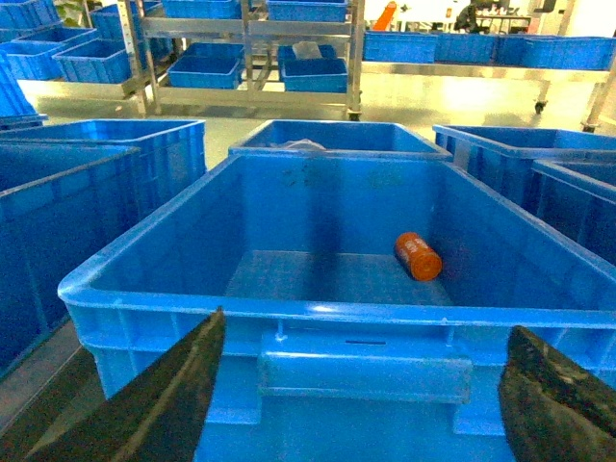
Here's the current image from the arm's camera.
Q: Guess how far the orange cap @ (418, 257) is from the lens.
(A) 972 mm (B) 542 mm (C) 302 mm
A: B
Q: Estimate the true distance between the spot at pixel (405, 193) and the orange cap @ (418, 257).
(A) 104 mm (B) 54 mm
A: A
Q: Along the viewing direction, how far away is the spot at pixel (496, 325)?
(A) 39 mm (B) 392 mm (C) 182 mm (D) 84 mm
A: C
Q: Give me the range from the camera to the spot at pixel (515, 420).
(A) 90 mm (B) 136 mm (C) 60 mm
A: A
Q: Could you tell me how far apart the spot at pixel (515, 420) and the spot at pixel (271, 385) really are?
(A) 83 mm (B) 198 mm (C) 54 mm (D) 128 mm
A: D
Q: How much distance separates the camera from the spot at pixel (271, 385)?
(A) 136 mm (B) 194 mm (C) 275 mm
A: B
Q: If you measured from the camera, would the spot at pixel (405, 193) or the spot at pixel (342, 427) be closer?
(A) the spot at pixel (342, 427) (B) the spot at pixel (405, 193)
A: A
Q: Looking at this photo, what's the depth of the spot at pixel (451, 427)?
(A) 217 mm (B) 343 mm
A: A
